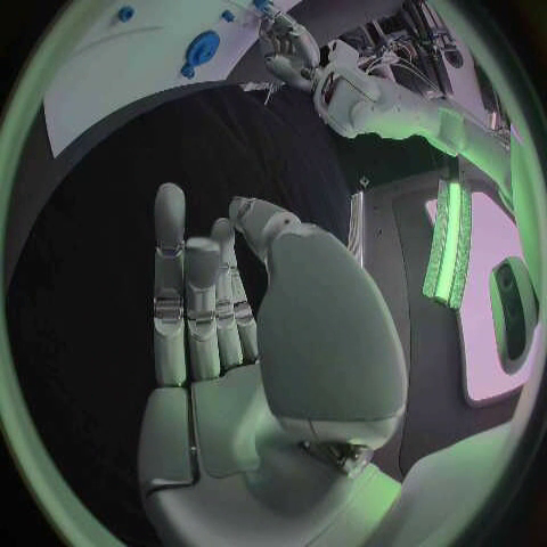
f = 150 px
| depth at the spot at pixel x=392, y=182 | 1.97 m |
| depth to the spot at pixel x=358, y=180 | 2.33 m |
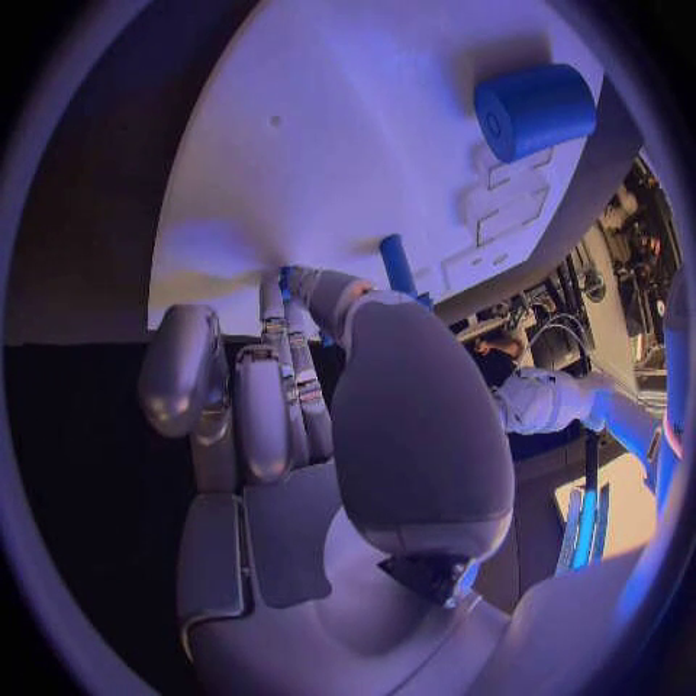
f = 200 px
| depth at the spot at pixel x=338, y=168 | 0.09 m |
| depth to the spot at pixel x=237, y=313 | 0.18 m |
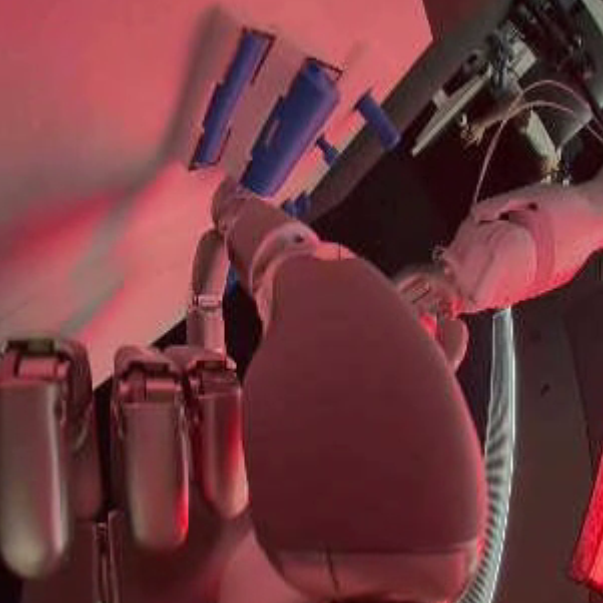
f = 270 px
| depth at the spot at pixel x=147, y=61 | 0.06 m |
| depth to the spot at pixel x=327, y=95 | 0.11 m |
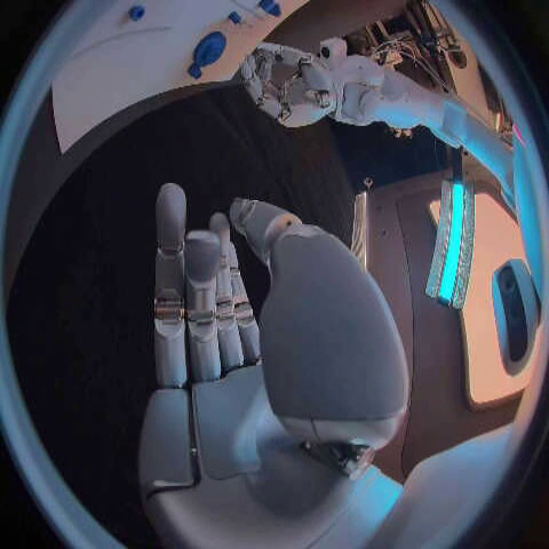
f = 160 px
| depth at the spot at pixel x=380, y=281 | 1.52 m |
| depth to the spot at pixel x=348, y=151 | 2.05 m |
